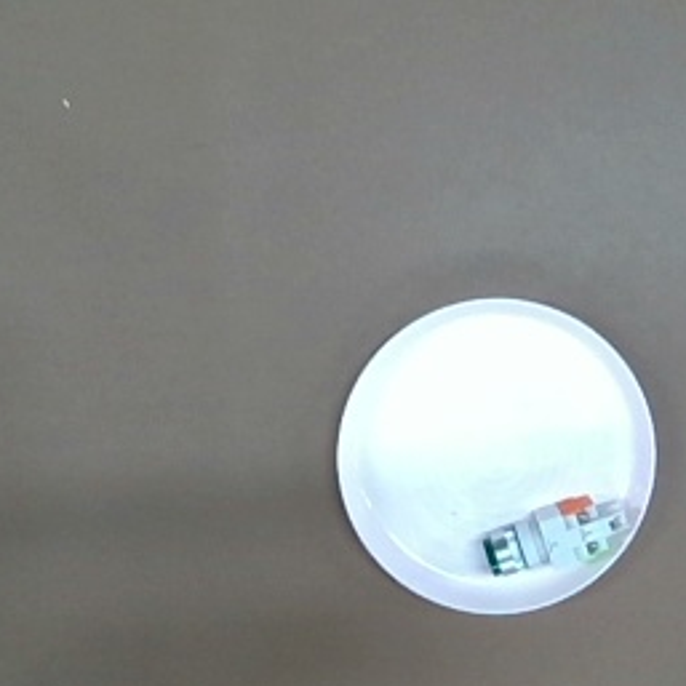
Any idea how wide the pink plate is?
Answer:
About 0.19 m.
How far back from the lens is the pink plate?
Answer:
About 0.61 m.
